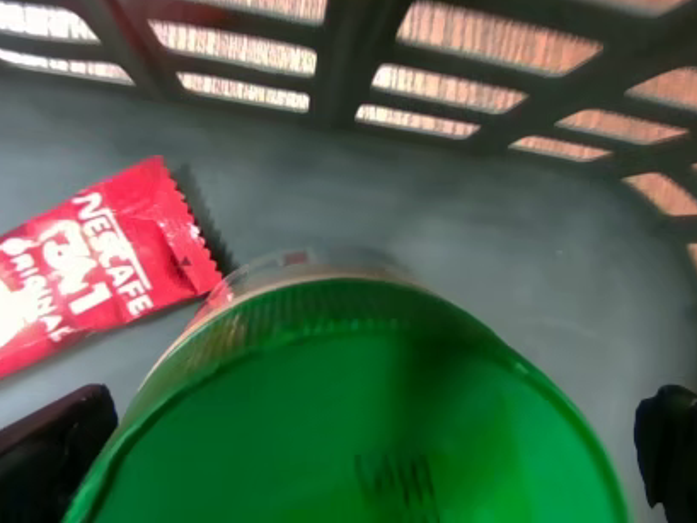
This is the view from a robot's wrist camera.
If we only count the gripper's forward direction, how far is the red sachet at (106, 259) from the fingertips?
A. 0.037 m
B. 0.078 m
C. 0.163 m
A
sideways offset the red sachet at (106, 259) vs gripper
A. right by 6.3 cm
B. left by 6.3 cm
B
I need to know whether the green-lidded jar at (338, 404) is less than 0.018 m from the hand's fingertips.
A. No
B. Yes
A
